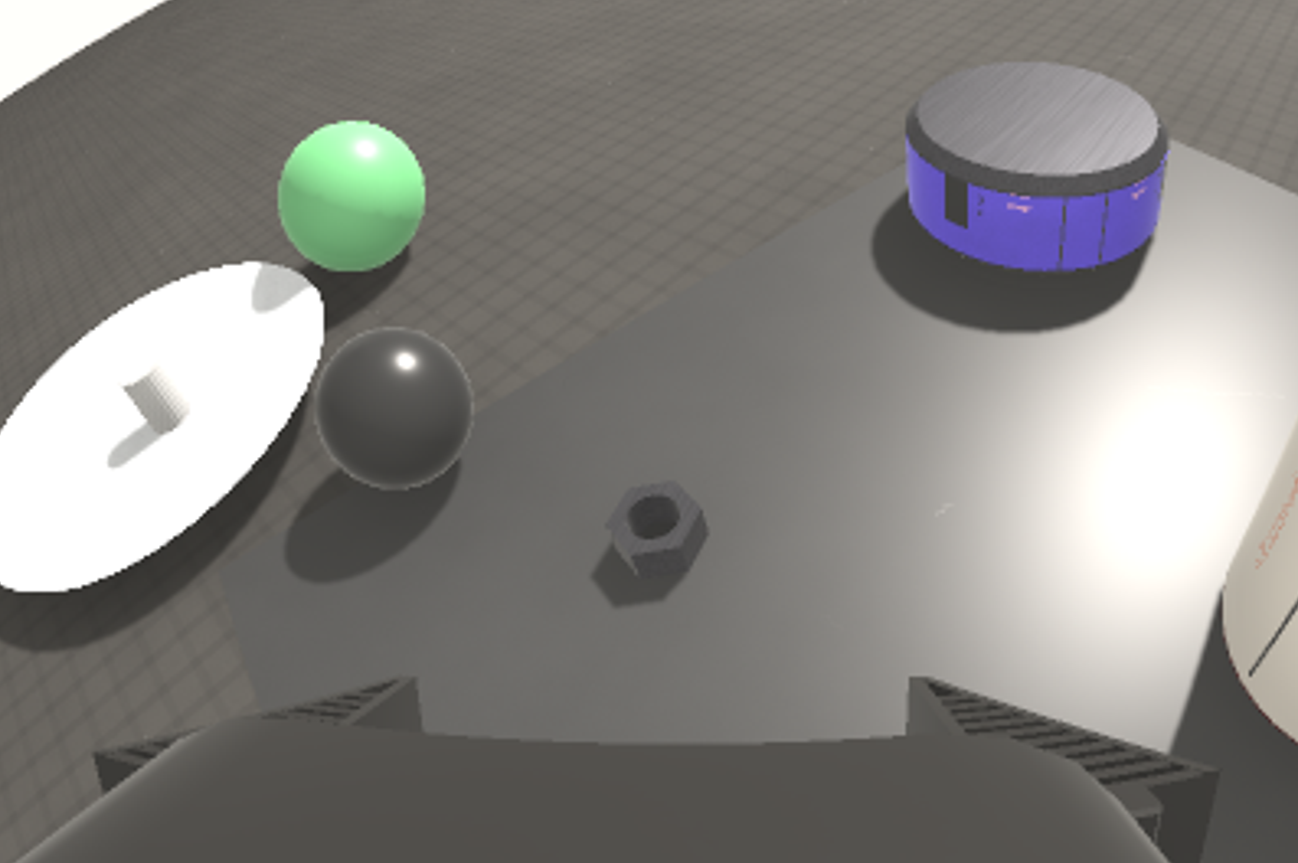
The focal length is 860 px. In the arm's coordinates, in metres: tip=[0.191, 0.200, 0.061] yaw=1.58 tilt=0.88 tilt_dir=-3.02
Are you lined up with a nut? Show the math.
Nut: pixel (658, 511)
Going straight down, the gripper lands at: (721, 827)
Error right in the image ≈ -0.013 m
Error up in the image ≈ 0.076 m
Image right, in the arm's axes = (cos(yaw), sin(yaw)) = (cos(1.58), sin(1.58)) = (-0.009, 1.000)
Image up, in the arm's axes = (-sin(yaw), cos(yaw)) = (-1.000, -0.009)
Move = error right * image right + error up * image up = -0.013 * (-0.009, 1.000) + 0.076 * (-1.000, -0.009) = (-0.076, -0.014) m
Goal = tip + move = (0.191, 0.200) + (-0.076, -0.014) = (0.115, 0.186) m
Distance to move = sqrt((-0.076)^2 + (-0.014)^2) = 0.077 m
Lined up (within 0.02 m)? 0.077 >= 0.02, so no
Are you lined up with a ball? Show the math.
Ball: pixel (393, 406)
Going straight down, the gripper lands at: (721, 827)
Error right in the image ≈ -0.073 m
Error up in the image ≈ 0.091 m
Image right, in the arm's axes = (cos(yaw), sin(yaw)) = (cos(1.58), sin(1.58)) = (-0.009, 1.000)
Image up, in the arm's axes = (-sin(yaw), cos(yaw)) = (-1.000, -0.009)
Move = error right * image right + error up * image up = -0.073 * (-0.009, 1.000) + 0.091 * (-1.000, -0.009) = (-0.090, -0.074) m
Goal = tip + move = (0.191, 0.200) + (-0.090, -0.074) = (0.101, 0.126) m
Distance to move = sqrt((-0.090)^2 + (-0.074)^2) = 0.117 m
Lined up (within 0.02 m)? 0.117 >= 0.02, so no
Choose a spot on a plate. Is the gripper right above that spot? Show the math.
Plate: pixel (119, 462)
Going straight down, the gripper lands at: (721, 827)
Error right in the image ≈ -0.208 m
Error up in the image ≈ 0.112 m
Image right, in the arm's axes = (cos(yaw), sin(yaw)) = (cos(1.58), sin(1.58)) = (-0.009, 1.000)
Image up, in the arm's axes = (-sin(yaw), cos(yaw)) = (-1.000, -0.009)
Move = error right * image right + error up * image up = -0.208 * (-0.009, 1.000) + 0.112 * (-1.000, -0.009) = (-0.110, -0.209) m
Goal = tip + move = (0.191, 0.200) + (-0.110, -0.209) = (0.081, -0.009) m
Distance to move = sqrt((-0.110)^2 + (-0.209)^2) = 0.236 m
Lined up (within 0.02 m)? 0.236 >= 0.02, so no
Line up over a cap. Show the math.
Cap: pixel (155, 393)
Going straight down, the gripper lands at: (721, 827)
Error right in the image ≈ -0.186 m
Error up in the image ≈ 0.127 m
Image right, in the arm's axes = (cos(yaw), sin(yaw)) = (cos(1.58), sin(1.58)) = (-0.009, 1.000)
Image up, in the arm's axes = (-sin(yaw), cos(yaw)) = (-1.000, -0.009)
Move = error right * image right + error up * image up = -0.186 * (-0.009, 1.000) + 0.127 * (-1.000, -0.009) = (-0.125, -0.187) m
Goal = tip + move = (0.191, 0.200) + (-0.125, -0.187) = (0.066, 0.013) m
Distance to move = sqrt((-0.125)^2 + (-0.187)^2) = 0.225 m
Lined up already (within 0.02 m)? 0.225 >= 0.02, so no
